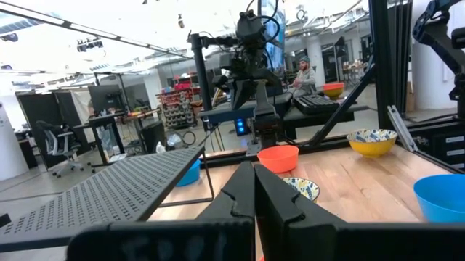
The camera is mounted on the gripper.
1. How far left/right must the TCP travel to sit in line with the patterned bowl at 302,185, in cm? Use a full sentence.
With respect to the gripper tips, the lateral displacement of the patterned bowl at 302,185 is 11.1 centimeters to the right.
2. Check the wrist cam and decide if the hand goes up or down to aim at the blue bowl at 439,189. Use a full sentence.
From the wrist cam's viewpoint, getting the tool on the blue bowl at 439,189 means going down.
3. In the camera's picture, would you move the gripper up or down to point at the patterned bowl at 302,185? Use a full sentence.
To point right at the patterned bowl at 302,185, the image-frame shift for the gripper is down.
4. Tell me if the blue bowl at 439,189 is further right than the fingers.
yes
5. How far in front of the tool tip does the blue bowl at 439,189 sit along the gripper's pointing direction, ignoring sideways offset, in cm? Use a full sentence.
For the fingertips to be even with the blue bowl at 439,189, the arm must advance 19.5 centimeters.
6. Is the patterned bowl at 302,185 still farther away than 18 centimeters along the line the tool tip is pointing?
yes
